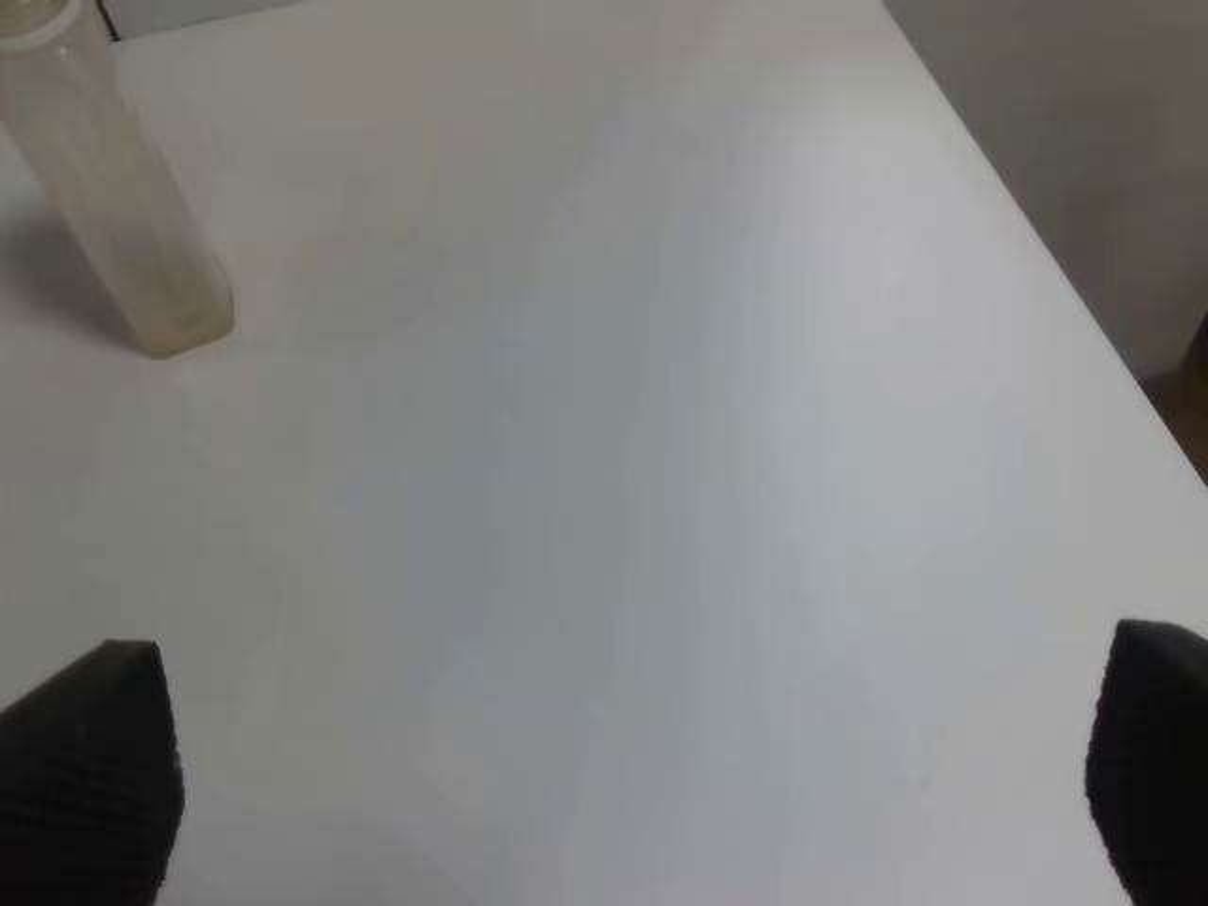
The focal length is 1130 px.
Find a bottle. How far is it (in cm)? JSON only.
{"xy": [116, 208], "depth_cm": 43.2}
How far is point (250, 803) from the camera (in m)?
0.354
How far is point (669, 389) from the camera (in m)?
0.446
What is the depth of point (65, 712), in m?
0.098
